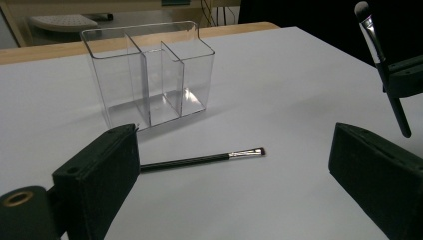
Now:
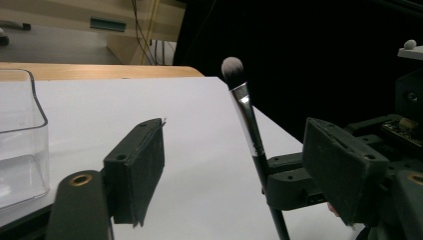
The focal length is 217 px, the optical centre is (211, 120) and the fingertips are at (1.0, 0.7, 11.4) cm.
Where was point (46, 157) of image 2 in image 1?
[207, 87]
